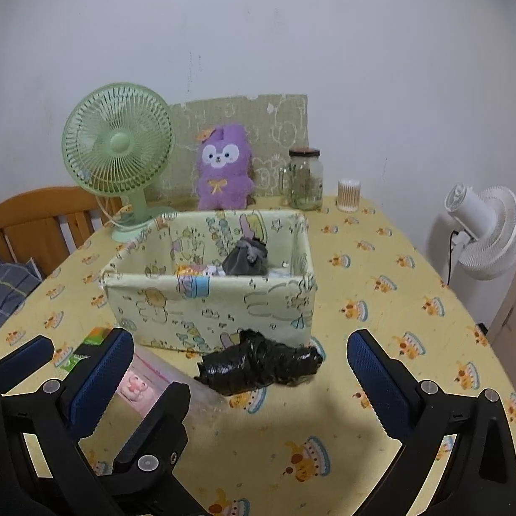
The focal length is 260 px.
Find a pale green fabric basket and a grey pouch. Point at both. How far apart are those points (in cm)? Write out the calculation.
Pale green fabric basket: at (208, 301), depth ≈ 21.1 cm
Grey pouch: at (245, 259), depth ≈ 30.0 cm
Difference across the image ≈ 4.7 cm
Depth difference = 30.0 − 21.1 = 8.9 cm
Total distance = √(difference across the image² + depth difference²) = √(4.7² + 8.9²) = 10.1 cm
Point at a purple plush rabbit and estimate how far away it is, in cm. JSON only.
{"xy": [225, 167], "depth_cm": 56.5}
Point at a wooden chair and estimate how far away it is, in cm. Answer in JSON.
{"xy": [35, 222], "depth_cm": 75.4}
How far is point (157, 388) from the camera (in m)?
0.189
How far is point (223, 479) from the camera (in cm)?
13.9
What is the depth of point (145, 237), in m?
0.299
